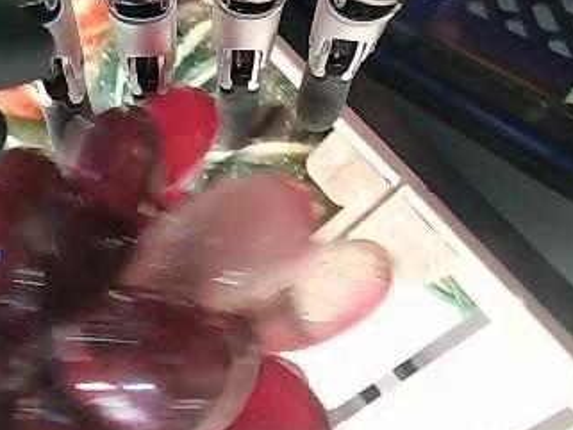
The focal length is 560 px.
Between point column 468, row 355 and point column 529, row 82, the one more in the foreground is point column 529, row 82.
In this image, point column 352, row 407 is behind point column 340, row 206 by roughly 11.3 cm.
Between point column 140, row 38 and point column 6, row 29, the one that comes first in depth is point column 6, row 29.
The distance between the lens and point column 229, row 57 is 14.7 cm.
